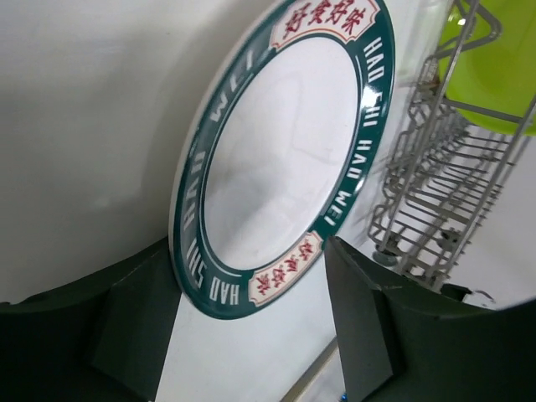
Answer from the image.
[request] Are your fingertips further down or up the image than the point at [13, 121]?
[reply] down
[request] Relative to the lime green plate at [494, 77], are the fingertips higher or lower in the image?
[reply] lower
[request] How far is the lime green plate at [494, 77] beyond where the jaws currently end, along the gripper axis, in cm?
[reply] 19.0 centimeters
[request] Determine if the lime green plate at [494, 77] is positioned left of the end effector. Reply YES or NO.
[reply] NO
